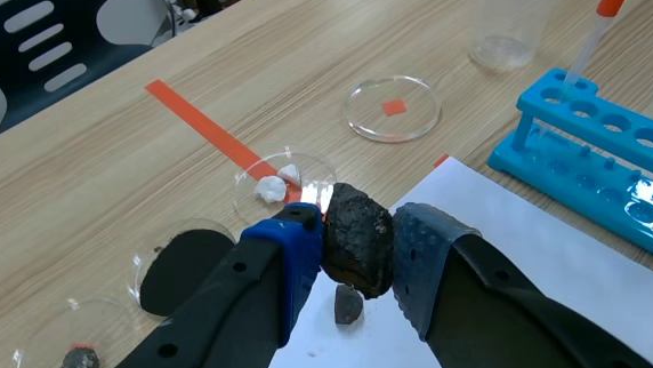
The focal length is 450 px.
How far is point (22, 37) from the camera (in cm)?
93.9
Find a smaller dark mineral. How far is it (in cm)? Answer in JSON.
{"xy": [80, 366], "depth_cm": 30.7}
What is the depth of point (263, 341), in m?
0.111
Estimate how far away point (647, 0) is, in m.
0.499
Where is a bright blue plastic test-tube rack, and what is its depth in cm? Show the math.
Position in the image: (620, 197)
Edge pixels: (576, 210), (629, 110)
Apparent size = √((629 - 576)² + (210 - 110)²) = 113 px
Real size ≈ 7.7 cm
Distance = focal length · real size / apparent size = 450 · 7.7 / 113 = 30.7 cm
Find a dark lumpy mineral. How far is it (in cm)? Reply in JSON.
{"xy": [360, 225], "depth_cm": 15.0}
